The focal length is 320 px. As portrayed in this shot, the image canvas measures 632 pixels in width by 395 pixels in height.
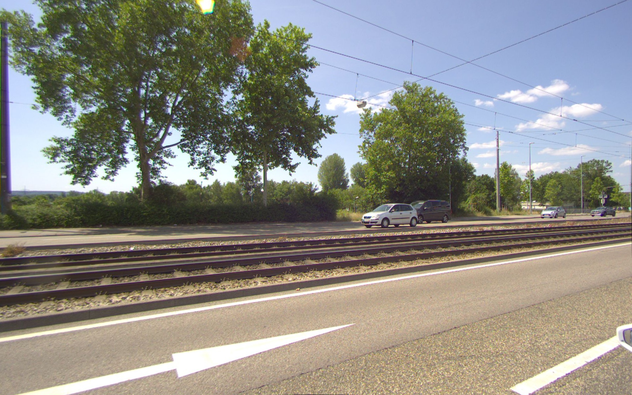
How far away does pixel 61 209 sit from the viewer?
64.3ft

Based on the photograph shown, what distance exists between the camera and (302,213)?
28.5 meters

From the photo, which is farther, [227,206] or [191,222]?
[227,206]

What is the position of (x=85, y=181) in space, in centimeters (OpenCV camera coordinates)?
(-1530, -113, 2125)

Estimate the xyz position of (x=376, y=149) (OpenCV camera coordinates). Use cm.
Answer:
(611, -509, 3411)

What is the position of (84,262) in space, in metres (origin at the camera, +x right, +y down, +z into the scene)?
(-5.55, 1.42, 7.70)

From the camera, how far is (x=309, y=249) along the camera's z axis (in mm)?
9760

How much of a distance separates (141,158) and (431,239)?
66.8ft

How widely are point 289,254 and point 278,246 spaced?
1.59 meters

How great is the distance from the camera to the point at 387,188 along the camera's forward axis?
4046cm

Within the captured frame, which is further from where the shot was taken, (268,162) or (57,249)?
(268,162)

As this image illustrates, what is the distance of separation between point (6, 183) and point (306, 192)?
2036cm

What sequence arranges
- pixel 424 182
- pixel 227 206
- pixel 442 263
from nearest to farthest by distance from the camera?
pixel 442 263 < pixel 227 206 < pixel 424 182

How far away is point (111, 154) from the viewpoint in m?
21.6

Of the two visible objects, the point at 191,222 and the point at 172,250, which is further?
the point at 191,222

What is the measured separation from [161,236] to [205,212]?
38.5 ft

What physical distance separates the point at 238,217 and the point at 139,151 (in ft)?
27.0

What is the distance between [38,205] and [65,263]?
1596 centimetres

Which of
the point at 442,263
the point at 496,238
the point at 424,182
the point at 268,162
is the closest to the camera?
the point at 442,263

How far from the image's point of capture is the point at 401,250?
34.2 feet

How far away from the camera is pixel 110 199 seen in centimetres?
2261

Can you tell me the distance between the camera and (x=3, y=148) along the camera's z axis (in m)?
18.4

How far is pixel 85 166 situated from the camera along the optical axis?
69.8ft
